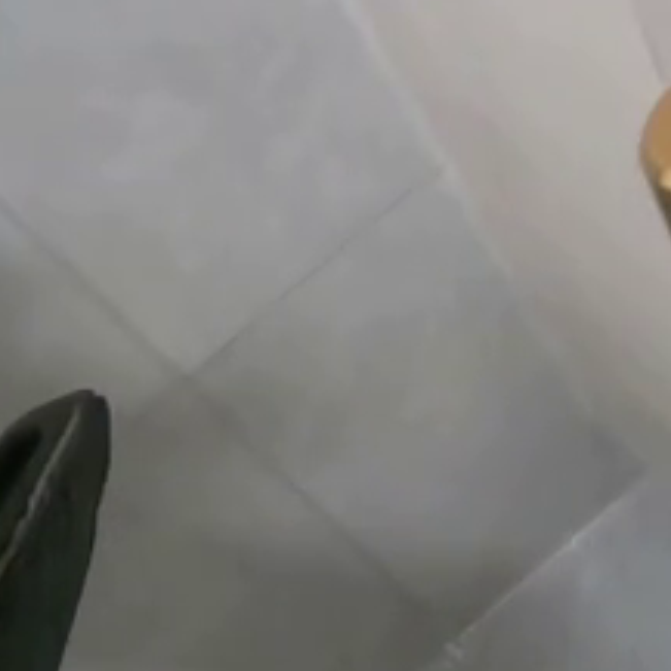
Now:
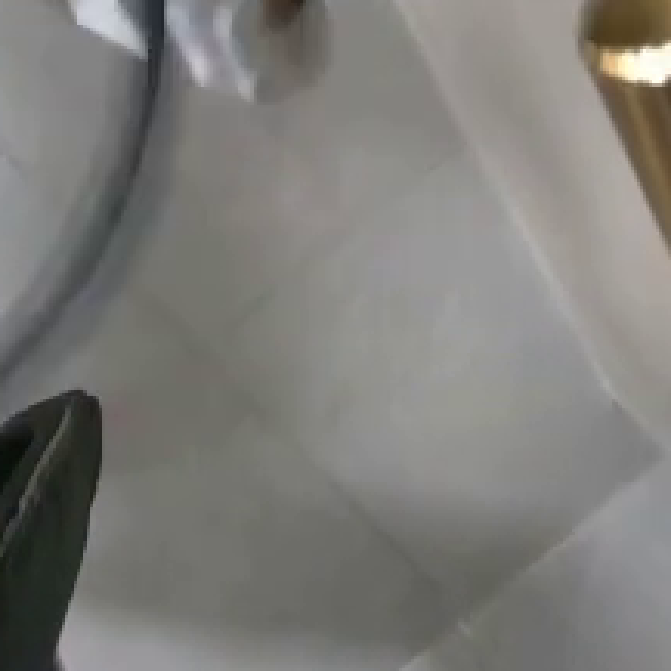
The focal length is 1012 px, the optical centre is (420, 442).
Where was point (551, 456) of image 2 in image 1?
[533, 478]
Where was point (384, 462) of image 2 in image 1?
[369, 489]
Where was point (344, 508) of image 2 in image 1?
[331, 537]
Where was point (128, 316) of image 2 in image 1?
[113, 353]
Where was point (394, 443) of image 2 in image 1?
[378, 471]
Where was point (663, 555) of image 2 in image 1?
[646, 572]
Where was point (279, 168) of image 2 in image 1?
[259, 204]
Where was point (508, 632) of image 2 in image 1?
[496, 655]
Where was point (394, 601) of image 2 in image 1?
[382, 628]
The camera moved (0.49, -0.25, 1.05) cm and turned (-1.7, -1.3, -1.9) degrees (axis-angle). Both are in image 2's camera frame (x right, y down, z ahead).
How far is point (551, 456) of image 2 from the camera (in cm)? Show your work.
Match in image 1: (533, 478)
Lens distortion: small
Corrected for the turn = (533, 478) rotated by (1.7, 1.3, 1.9) degrees = (555, 452)
Shift in x = 555 - 551 = 4 px, too small to triangulate
Depth by eye: about 80.3 cm
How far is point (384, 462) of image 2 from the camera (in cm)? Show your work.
Match in image 1: (369, 489)
Lens distortion: small
Corrected for the turn = (369, 489) rotated by (1.7, 1.3, 1.9) degrees = (391, 458)
Shift in x = 391 - 384 = 7 px, too small to triangulate
Depth by eye: about 74.7 cm
